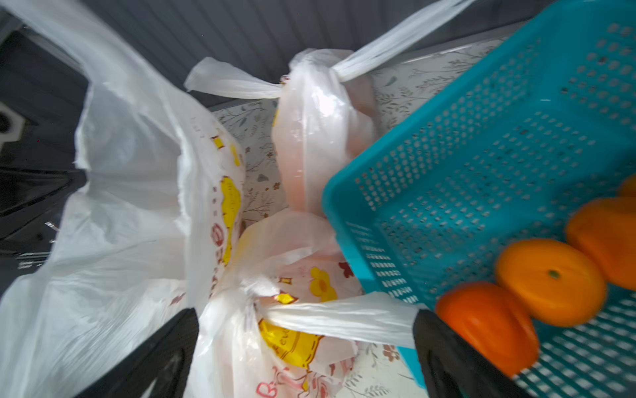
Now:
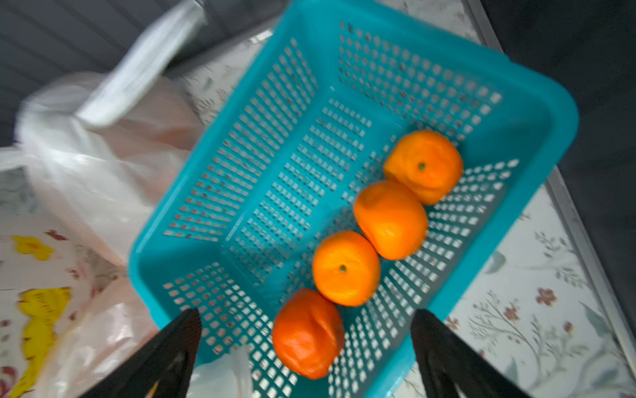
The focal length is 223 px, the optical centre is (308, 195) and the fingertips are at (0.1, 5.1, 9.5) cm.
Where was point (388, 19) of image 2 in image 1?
out of view
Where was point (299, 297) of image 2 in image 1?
[484, 285]
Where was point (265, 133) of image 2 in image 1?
[451, 130]
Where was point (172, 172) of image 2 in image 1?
[365, 136]
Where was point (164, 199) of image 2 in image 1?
[366, 151]
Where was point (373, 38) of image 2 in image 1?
out of view
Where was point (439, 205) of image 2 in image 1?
out of view
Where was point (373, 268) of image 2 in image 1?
[600, 288]
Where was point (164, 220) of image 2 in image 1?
[360, 168]
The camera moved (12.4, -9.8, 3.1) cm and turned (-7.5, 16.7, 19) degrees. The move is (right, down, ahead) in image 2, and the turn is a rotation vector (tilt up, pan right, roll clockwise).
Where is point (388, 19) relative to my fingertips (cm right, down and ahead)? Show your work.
Match in image 1: out of view, so can't triangulate
Estimated depth ≈ 19.7 cm
Right of the camera ≈ 7.1 cm
Down from the camera ≈ -14.5 cm
Offset = (right, down, depth) - fingertips = (7.1, -14.5, 19.7) - (0.1, 5.1, 9.5) = (7.0, -19.6, 10.2) cm
Between the fingers? no
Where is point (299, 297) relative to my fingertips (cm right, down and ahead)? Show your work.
Match in image 1: (484, 285)
Lens distortion: small
Without the rotation = (484, 285) rotated by (7.5, -16.7, -19) degrees = (405, 201)
Disparity in x = 405 - 299 = 106 px
Pixels from centre = 405 - 308 = 97 px
Depth = (focal length × move right - pixels from centre × move ahead) / disparity = (223 × 12.4 - 97 × 3.1) / 106 = (2765.2 - 300.7) / 106 = 2464.5 / 106 = 23.2 cm
Right of the camera ≈ -0.9 cm
Down from the camera ≈ 10.0 cm
Offset = (right, down, depth) - fingertips = (-0.9, 10.0, 23.2) - (0.1, 5.1, 9.5) = (-1.0, 4.9, 13.7) cm
Between the fingers? no
